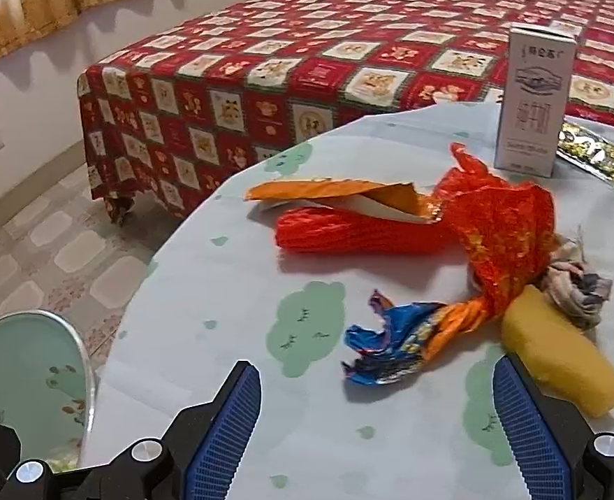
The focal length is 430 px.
Query: In this image, which is closer: point (258,312) or point (448,335)? Tell me briefly.
Result: Should be point (448,335).
Query: At what distance from the camera does point (200,305) appear? Tell me briefly.
Result: Somewhere near 275 millimeters.
Query: I'm trying to tell which is farther from the camera, point (427,466) or point (425,138). Answer in a sentence.
Result: It's point (425,138).
Query: How much distance separates the camera from point (384,392)? Answer in a sentence.
Result: The depth is 216 millimeters.
Query: Point (82,363) — depth? Tell me briefly.
Result: 255 millimeters.
Query: Could you tell me how far apart point (425,138) and point (427,466) really are? Tell me briefly.
Result: Roughly 302 millimeters in a straight line.
